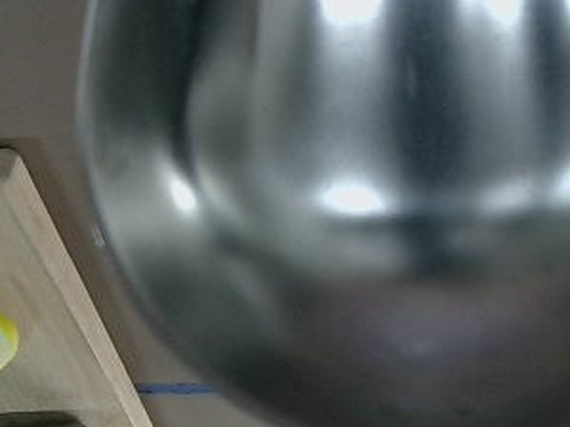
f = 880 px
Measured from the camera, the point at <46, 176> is 13.7 inches away.
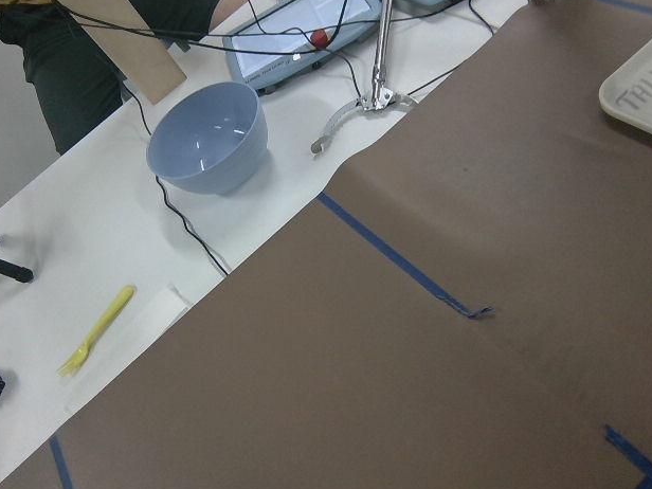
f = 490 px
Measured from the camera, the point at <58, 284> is 32.1 inches away.
